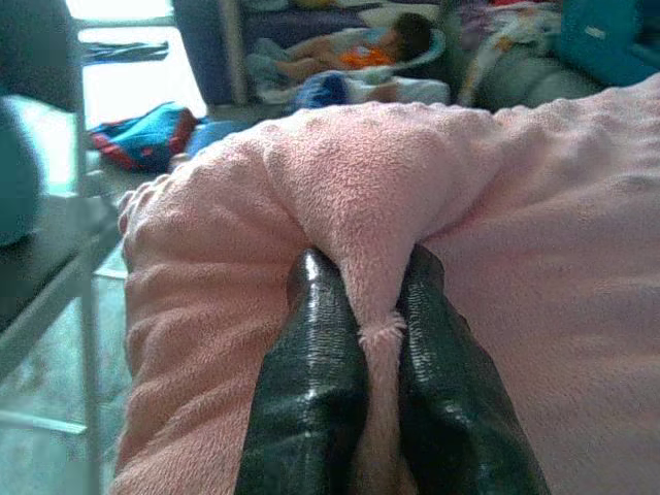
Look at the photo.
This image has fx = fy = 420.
Pixel (567, 174) sits deeper in the scene than pixel (501, 258), by 2 centimeters.
Between pixel (509, 35) and pixel (593, 26), the one that comes first in depth is pixel (593, 26).
The z-distance from the camera to pixel (540, 187) is 12 centimeters.
Along the camera's viewing axis, pixel (174, 218) is 12 centimeters out.
The distance between the camera and pixel (13, 124) comes out to 50 centimeters.
From pixel (509, 35) to pixel (567, 174) it is 122 centimeters.
